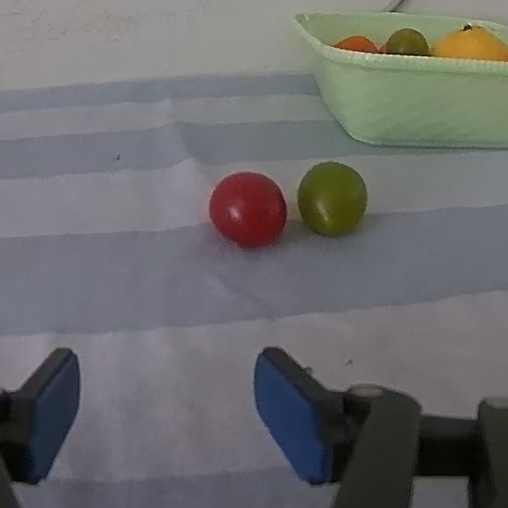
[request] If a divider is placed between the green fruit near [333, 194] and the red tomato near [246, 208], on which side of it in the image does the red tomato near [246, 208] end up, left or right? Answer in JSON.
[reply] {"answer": "left"}
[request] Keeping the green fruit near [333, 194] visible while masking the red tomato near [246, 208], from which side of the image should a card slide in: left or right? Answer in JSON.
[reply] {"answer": "left"}
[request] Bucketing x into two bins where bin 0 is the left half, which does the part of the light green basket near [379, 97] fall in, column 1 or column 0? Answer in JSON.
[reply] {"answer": "column 1"}
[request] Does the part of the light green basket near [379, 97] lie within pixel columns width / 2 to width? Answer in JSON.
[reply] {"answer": "yes"}
